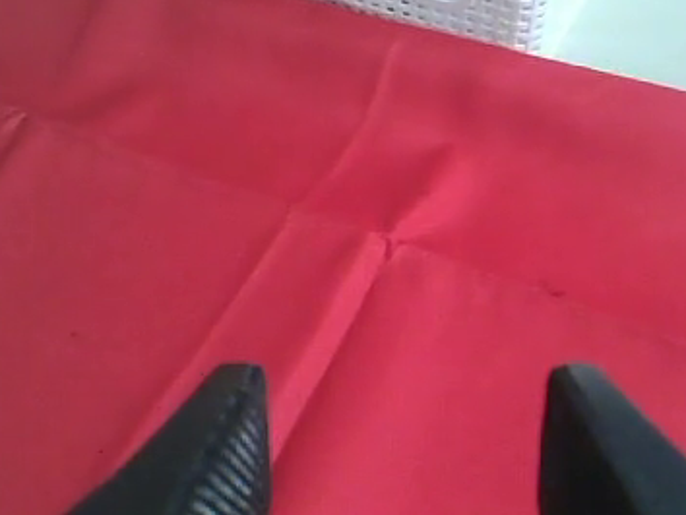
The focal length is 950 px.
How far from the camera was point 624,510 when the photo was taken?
86mm

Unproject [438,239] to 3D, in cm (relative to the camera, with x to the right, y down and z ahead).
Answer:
(4.2, -0.8, 42.2)

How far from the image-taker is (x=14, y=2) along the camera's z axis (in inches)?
21.35

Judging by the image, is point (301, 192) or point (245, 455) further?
point (301, 192)

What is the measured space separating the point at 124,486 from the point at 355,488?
282 mm

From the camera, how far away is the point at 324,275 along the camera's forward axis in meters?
0.417

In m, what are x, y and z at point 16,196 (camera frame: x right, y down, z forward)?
(-0.153, -0.029, 0.461)

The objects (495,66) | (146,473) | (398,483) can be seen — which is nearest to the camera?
(146,473)

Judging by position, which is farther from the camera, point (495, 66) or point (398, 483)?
point (495, 66)

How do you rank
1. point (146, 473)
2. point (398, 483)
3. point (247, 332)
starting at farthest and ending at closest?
point (247, 332) > point (398, 483) > point (146, 473)

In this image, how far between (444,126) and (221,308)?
138 millimetres

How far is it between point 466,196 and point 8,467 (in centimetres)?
21.7

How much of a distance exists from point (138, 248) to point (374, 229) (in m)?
0.106

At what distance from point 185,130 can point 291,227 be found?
0.085m

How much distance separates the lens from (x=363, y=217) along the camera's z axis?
1.423ft

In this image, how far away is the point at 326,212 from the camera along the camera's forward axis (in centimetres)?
43.7

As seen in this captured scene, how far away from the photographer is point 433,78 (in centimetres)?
46.9

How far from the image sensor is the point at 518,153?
0.437 meters

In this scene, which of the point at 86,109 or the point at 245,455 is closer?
the point at 245,455

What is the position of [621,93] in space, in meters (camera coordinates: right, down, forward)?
(0.132, -0.078, 0.443)

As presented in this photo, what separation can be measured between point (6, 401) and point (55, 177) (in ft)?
0.382

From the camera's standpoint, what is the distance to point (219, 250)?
1.417 ft

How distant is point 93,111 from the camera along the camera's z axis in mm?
490
